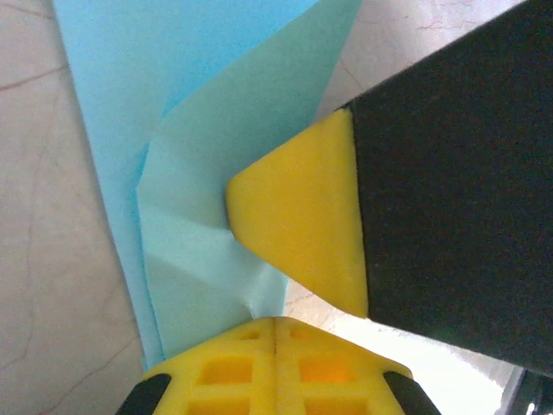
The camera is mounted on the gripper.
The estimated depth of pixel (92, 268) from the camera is 6.5 cm.
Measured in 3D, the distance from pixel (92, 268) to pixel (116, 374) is 2.3 cm.
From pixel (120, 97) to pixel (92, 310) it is 4.2 cm.
